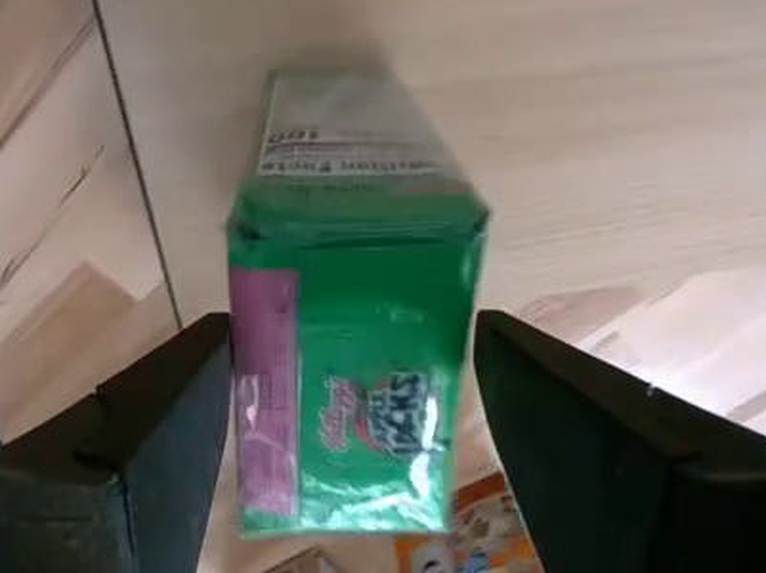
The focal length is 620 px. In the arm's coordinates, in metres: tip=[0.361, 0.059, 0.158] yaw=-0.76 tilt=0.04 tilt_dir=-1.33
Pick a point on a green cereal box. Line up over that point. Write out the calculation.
Green cereal box: pixel (352, 361)
Spot straight below the gripper: (363, 335)
Gap right in the image: about -0.003 m
Gap up in the image: about -0.001 m
Image right, in the arm's axes = (cos(yaw), sin(yaw)) = (cos(-0.76), sin(-0.76)) = (0.725, -0.689)
Image up, in the arm's axes = (-sin(yaw), cos(yaw)) = (0.689, 0.725)
Move = gap right * image right + gap up * image up = -0.003 * (0.725, -0.689) + (-0.001) * (0.689, 0.725) = (-0.003, 0.001) m
New position = tip + move = (0.361, 0.059) + (-0.003, 0.001) = (0.358, 0.060) m
Distance to move = sqrt((-0.003)^2 + 0.001^2) = 0.003 m
Already lined up (within 0.02 m)? 0.003 < 0.02, so yes
